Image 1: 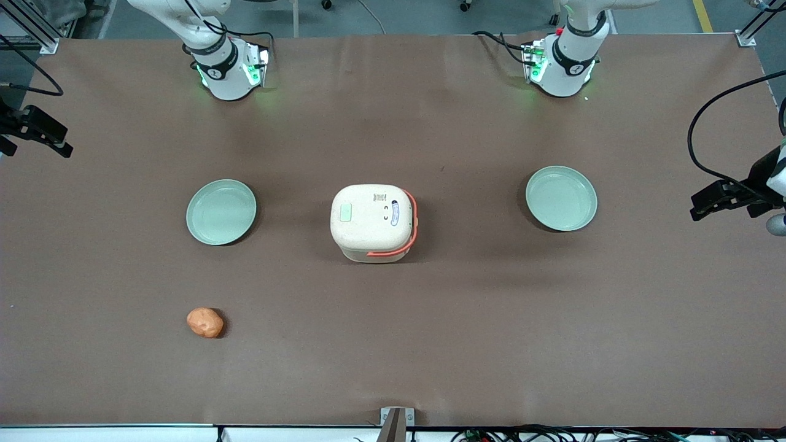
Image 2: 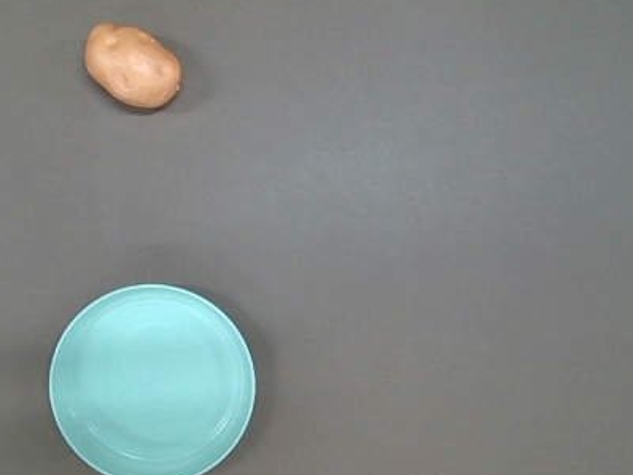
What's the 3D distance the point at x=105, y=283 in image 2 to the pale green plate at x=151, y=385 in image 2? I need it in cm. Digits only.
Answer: 11.2
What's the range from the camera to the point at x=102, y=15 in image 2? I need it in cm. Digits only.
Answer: 59.7
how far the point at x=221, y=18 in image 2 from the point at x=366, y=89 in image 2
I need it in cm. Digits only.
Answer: 16.0
